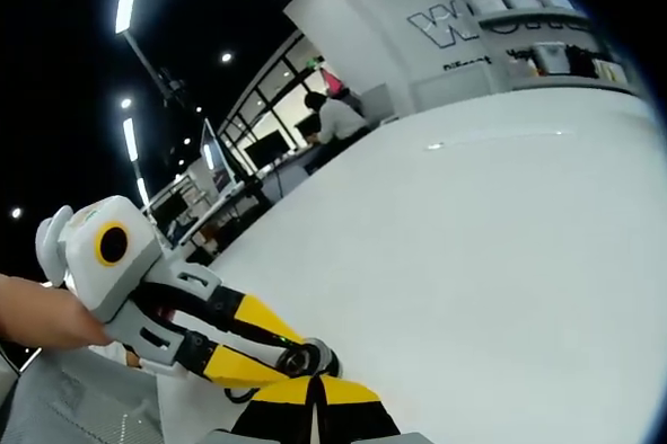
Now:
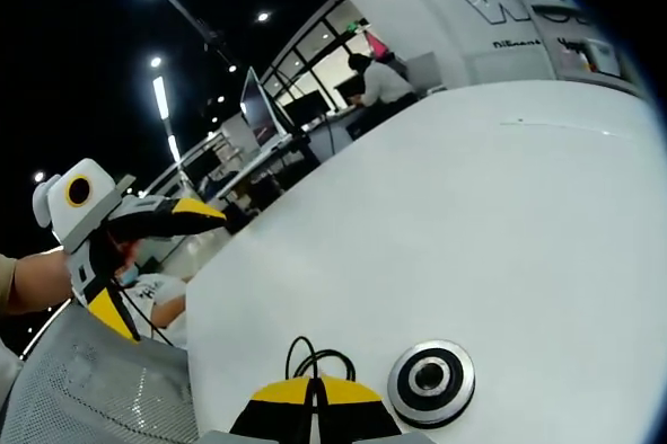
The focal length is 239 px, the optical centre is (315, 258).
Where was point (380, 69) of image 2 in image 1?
[335, 105]
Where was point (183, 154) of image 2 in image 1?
[151, 198]
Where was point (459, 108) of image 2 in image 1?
[395, 140]
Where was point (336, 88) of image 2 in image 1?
[296, 126]
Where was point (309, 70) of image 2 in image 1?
[271, 110]
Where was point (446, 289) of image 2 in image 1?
[335, 302]
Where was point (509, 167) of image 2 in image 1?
[415, 191]
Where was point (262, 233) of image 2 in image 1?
[217, 273]
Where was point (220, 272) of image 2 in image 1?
hidden
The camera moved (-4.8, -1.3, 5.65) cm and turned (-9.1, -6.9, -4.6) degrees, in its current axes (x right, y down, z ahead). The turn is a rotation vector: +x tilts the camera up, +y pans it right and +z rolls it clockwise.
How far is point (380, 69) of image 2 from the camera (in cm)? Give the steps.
Same point in image 1: (335, 105)
Lens distortion: too large to triangulate
Estimated depth ≈ 142.4 cm
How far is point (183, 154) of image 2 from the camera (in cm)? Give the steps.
Same point in image 1: (151, 198)
Lens distortion: too large to triangulate
Estimated depth ≈ 415.4 cm
